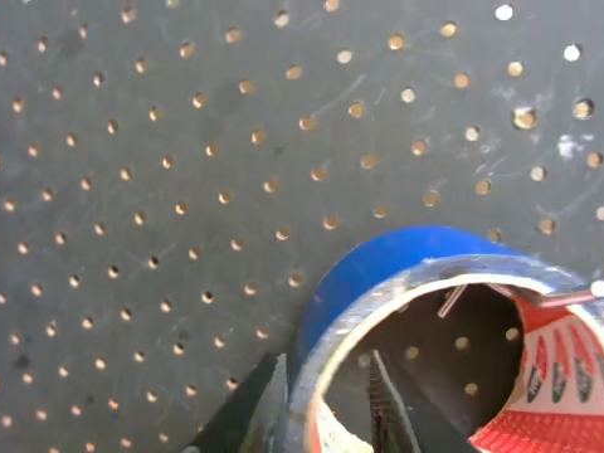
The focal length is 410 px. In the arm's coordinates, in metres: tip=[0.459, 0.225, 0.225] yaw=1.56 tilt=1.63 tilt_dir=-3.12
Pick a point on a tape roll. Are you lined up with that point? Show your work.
Tape roll: at (588, 415)
Spot straight below the gripper: (328, 356)
Offset right in the picture ≈ 0.071 m
Offset up in the picture ≈ 0.002 m
Picture right, in the arm's axes = (cos(yaw), sin(yaw)) = (cos(1.56), sin(1.56)) = (0.011, 1.000)
Picture up, in the arm's axes = (-sin(yaw), cos(yaw)) = (-1.000, 0.011)
Move = offset right * picture right + offset up * picture up = 0.071 * (0.011, 1.000) + 0.002 * (-1.000, 0.011) = (-0.001, 0.071) m
Target = tip + move = (0.459, 0.225) + (-0.001, 0.071) = (0.458, 0.296) m
Length of the move = sqrt((-0.001)^2 + 0.071^2) = 0.071 m
Lined up (within 0.02 m)? 0.071 >= 0.02, so no
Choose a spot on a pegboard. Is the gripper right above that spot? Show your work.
Pegboard: at (185, 142)
Spot straight below the gripper: (328, 356)
Offset right in the picture ≈ -0.066 m
Offset up in the picture ≈ 0.080 m
Picture right, in the arm's axes = (cos(yaw), sin(yaw)) = (cos(1.56), sin(1.56)) = (0.011, 1.000)
Picture up, in the arm's axes = (-sin(yaw), cos(yaw)) = (-1.000, 0.011)
Move = offset right * picture right + offset up * picture up = -0.066 * (0.011, 1.000) + 0.080 * (-1.000, 0.011) = (-0.081, -0.065) m
Target = tip + move = (0.459, 0.225) + (-0.081, -0.065) = (0.378, 0.160) m
Length of the move = sqrt((-0.081)^2 + (-0.065)^2) = 0.104 m
Lined up (within 0.02 m)? 0.104 >= 0.02, so no
